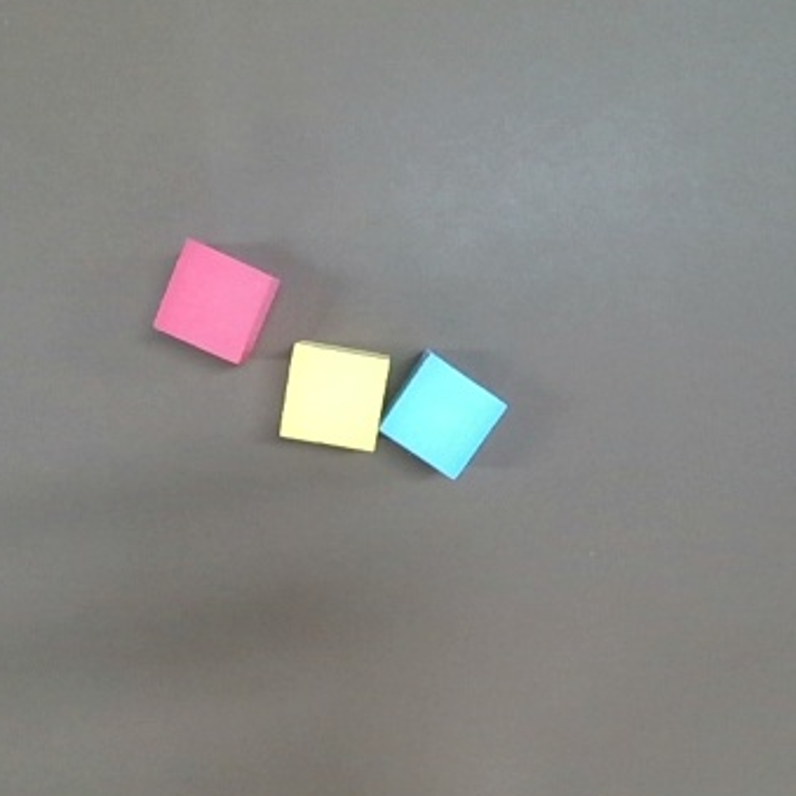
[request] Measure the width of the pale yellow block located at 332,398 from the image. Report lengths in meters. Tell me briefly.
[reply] Edge to edge, the pale yellow block located at 332,398 spans 0.060 meters.
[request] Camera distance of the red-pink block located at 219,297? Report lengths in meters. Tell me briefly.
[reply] The depth of the red-pink block located at 219,297 is 0.568 meters.
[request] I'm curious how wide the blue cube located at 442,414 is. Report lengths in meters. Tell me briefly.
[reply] The real width of the blue cube located at 442,414 is roughly 0.062 meters.
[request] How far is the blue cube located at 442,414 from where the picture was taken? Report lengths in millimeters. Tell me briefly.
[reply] The blue cube located at 442,414 has a depth from the camera of 584 millimeters.
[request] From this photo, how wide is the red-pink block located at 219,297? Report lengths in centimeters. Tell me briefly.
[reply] The breadth of the red-pink block located at 219,297 is about 6.3 centimeters.
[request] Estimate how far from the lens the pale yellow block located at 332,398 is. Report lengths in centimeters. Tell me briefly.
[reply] The z-distance from the camera to the pale yellow block located at 332,398 is 58.0 centimeters.
